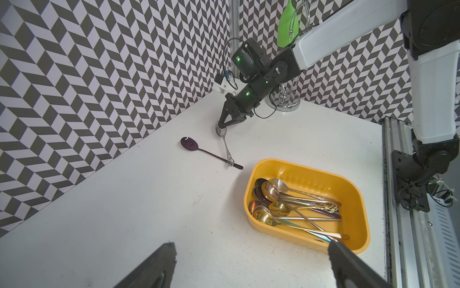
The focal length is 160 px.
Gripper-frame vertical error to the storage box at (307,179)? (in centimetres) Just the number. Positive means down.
15.7
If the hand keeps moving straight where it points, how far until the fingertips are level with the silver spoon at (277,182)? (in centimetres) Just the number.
27.1
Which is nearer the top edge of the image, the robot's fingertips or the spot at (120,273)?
the robot's fingertips
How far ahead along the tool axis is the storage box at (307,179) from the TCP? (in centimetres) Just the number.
27.8
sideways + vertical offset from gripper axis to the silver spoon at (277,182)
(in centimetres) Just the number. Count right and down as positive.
(9.3, 16.1)
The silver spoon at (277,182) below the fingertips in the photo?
no
